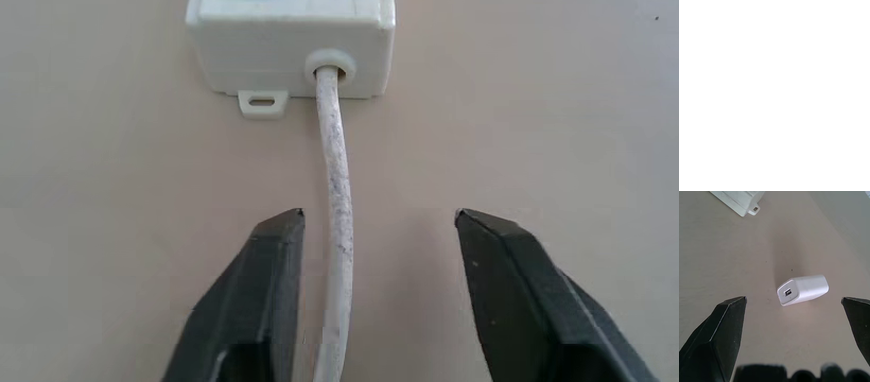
* **the charger at 803,289 depth:** 16.4 centimetres.
* **depth excess of the point at 795,354 over the point at 865,335:** 10.6 centimetres.
* **distance the charger at 803,289 to the point at 785,350:** 7.2 centimetres.
* **more remote of the point at 785,350 and the point at 789,260:** The point at 789,260.
* **the point at 795,354 ↔ the point at 732,305 distance:** 13.1 centimetres.
* **the point at 771,319-the point at 732,305 closer to camera:** The point at 732,305.
